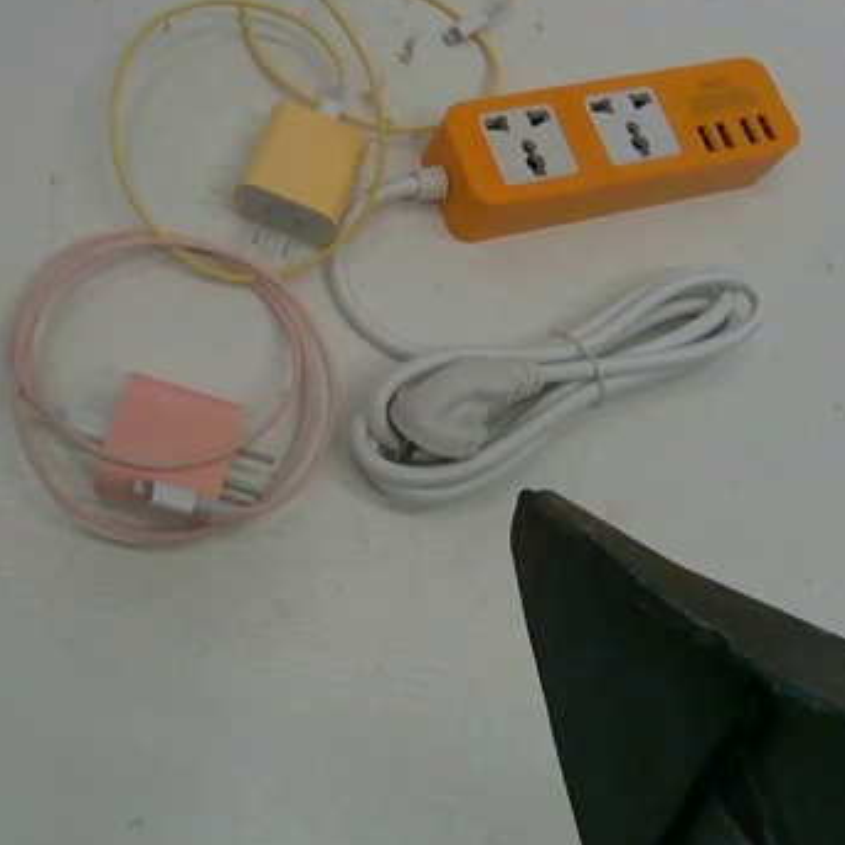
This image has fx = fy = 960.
**If the orange socket strip @ x=580, y=151 had to be moved to sit on the centre marker, should it go left or right?**
left

**If the arm must approach the orange socket strip @ x=580, y=151 from the side without crossing over the yellow plug @ x=296, y=188 in the image, should it come from the left or right?**
right

